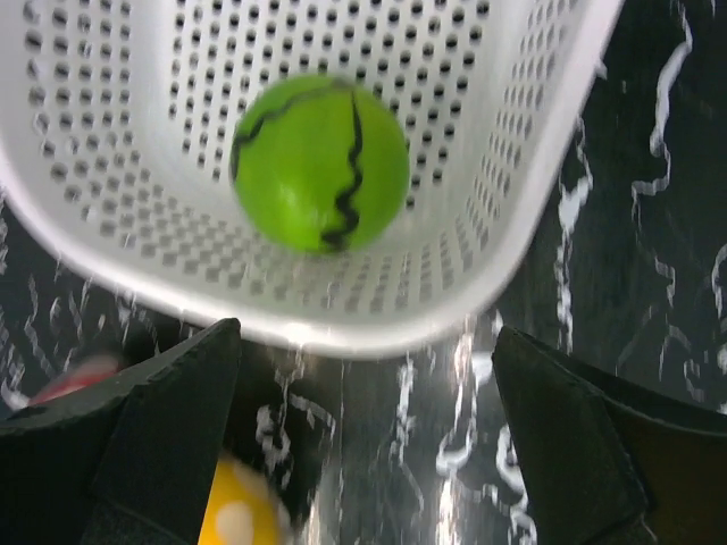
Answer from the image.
> Give the 3D coordinates of the green ball relative to the camera origin, in centimeters, with the axis convention x right, y down, z forward.
(-1.9, -4.5, 17.4)
